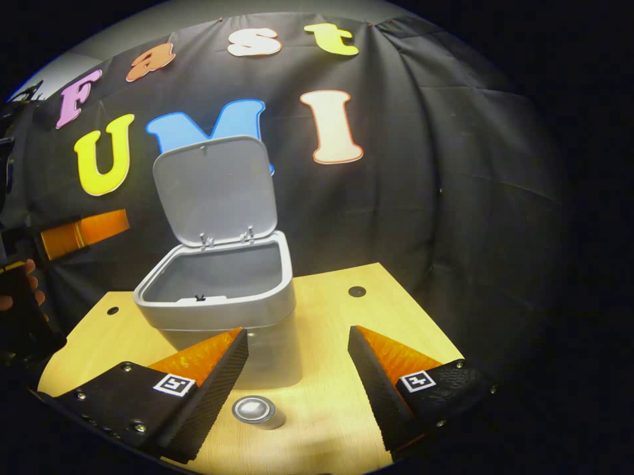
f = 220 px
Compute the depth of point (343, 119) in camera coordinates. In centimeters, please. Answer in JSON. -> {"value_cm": 58.2}
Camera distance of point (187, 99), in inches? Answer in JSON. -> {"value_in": 16.3}
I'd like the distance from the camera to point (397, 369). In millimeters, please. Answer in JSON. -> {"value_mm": 81}
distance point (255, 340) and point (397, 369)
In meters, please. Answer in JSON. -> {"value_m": 0.198}
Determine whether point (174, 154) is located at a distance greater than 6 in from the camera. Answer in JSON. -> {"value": true}
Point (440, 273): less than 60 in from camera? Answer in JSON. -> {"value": true}
